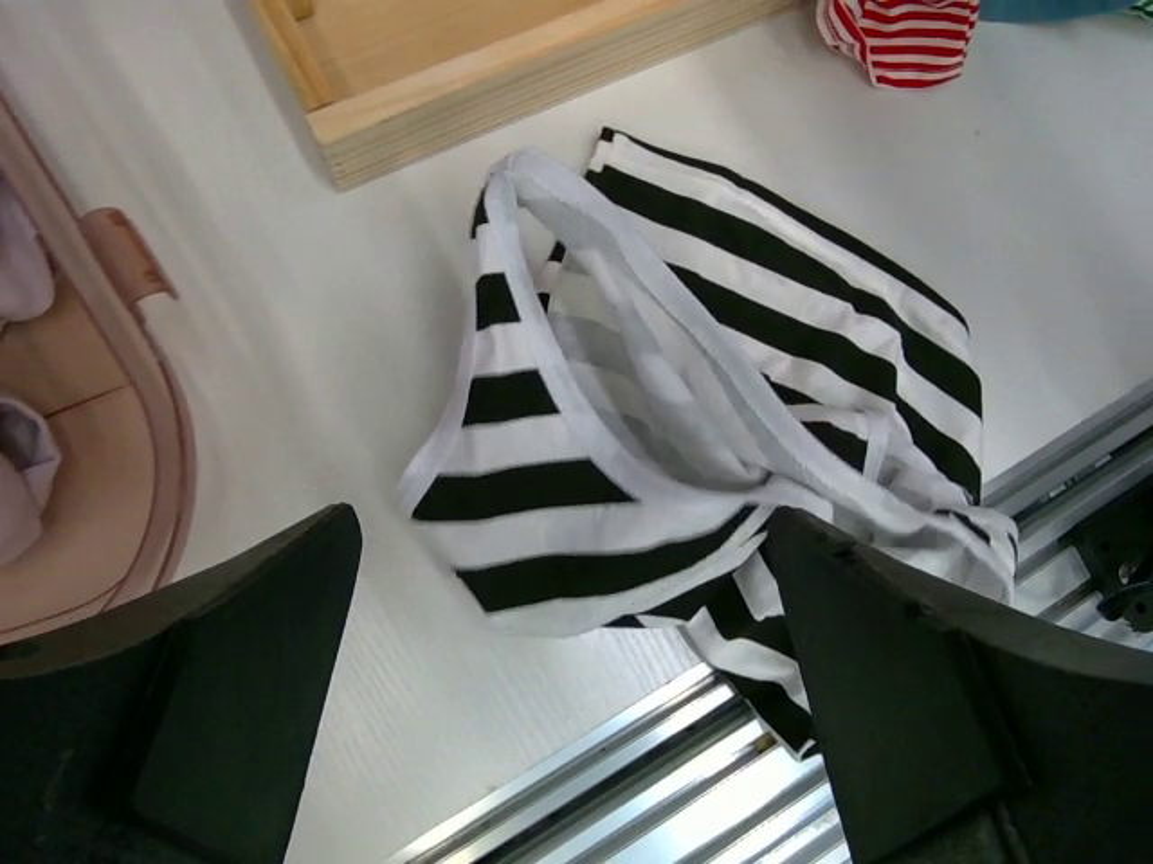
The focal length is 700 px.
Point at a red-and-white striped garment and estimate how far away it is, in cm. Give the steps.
Position in the image: (910, 44)
Edge pixels: (829, 44), (968, 44)
Size in pixels = 968 - 829 = 139 px
Actual size ~ 8.2 cm
Depth = focal length * actual size / size in pixels = 700 * 8.2 / 139 = 41.3 cm
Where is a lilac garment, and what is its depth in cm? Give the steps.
Position in the image: (29, 454)
Edge pixels: (30, 409), (30, 546)
Size in pixels = 546 - 409 = 137 px
Actual size ~ 6.0 cm
Depth = focal length * actual size / size in pixels = 700 * 6.0 / 137 = 30.7 cm
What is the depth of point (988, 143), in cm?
43.7
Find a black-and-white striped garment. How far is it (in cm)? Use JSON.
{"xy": [690, 396], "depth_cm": 30.1}
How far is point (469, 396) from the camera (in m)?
0.31
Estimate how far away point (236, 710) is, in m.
0.10
